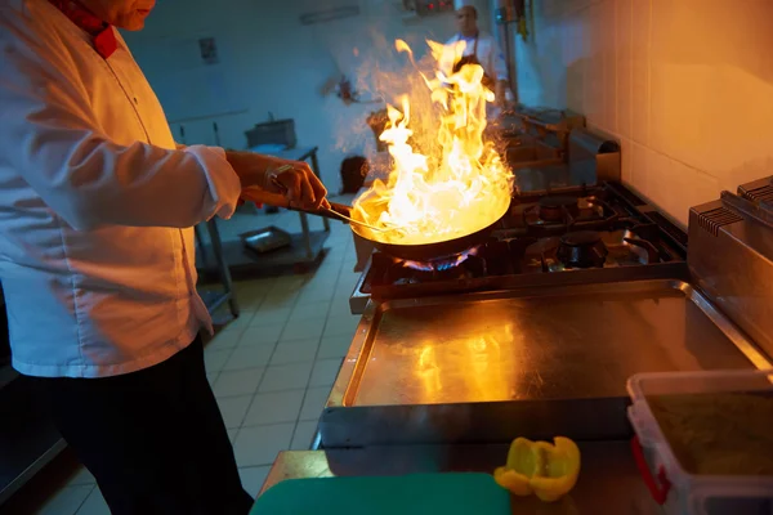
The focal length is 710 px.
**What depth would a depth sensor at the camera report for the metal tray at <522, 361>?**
1.05 m

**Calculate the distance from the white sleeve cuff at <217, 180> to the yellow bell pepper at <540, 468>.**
0.60 m

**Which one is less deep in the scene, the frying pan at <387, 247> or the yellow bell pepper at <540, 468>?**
the yellow bell pepper

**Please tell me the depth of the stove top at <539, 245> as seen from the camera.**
1.42 m

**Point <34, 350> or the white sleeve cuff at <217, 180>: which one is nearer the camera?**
the white sleeve cuff at <217, 180>

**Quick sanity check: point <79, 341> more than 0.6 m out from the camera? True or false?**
true

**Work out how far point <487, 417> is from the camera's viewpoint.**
0.91 m

